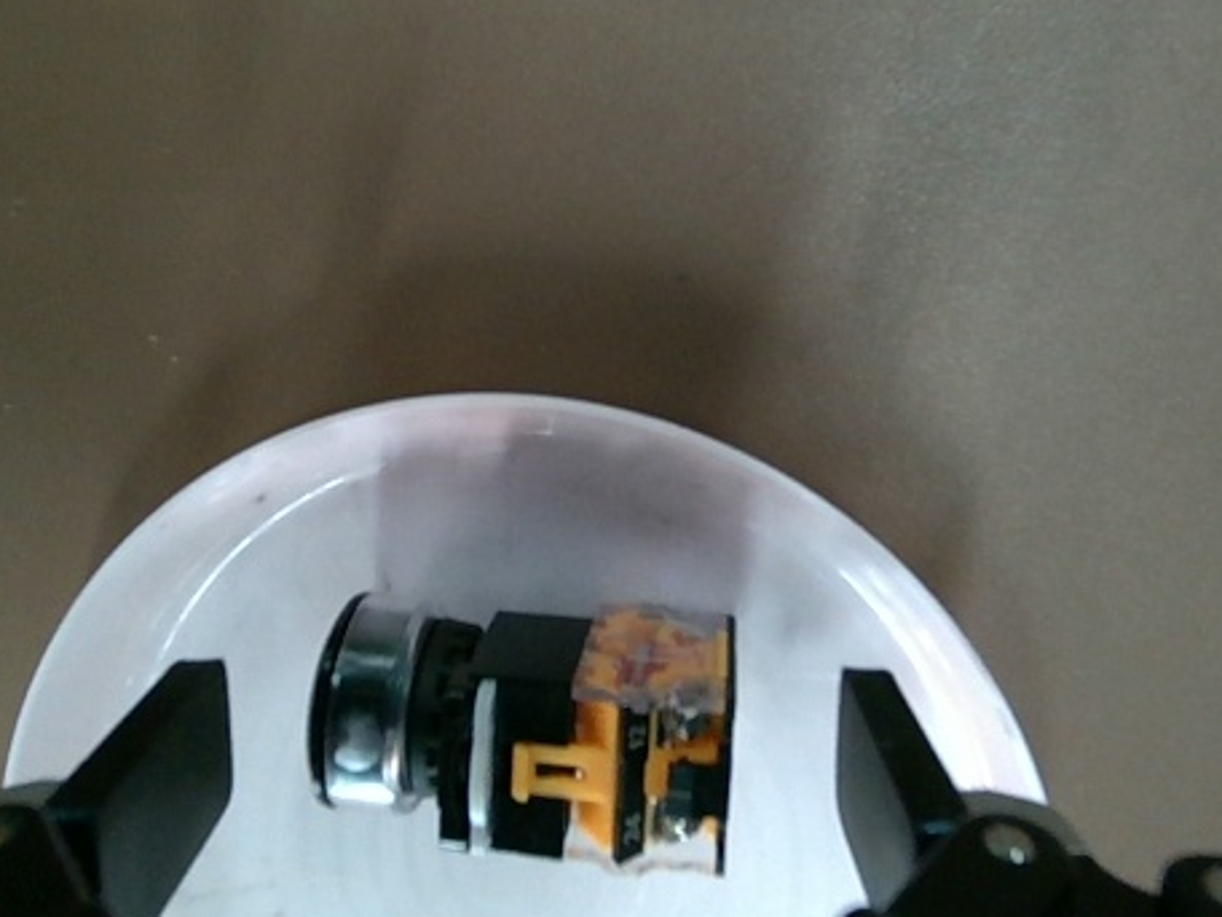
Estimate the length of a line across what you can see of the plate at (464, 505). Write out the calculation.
True span ≈ 16.6 cm
Edge pixels: (36, 674), (987, 674)
Span in the image = 987 − 36 = 951 px
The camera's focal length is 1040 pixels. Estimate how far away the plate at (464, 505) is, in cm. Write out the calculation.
Depth = focal length × true span ÷ span in the image = 1040 × 16.6 ÷ 951 = 18.2 cm
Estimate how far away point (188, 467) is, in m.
0.20
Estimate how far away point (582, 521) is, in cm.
17.8
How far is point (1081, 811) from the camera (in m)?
0.19
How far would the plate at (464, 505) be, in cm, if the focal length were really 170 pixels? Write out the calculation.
Depth = focal length × true span ÷ span in the image = 170 × 16.6 ÷ 951 = 3.0 cm
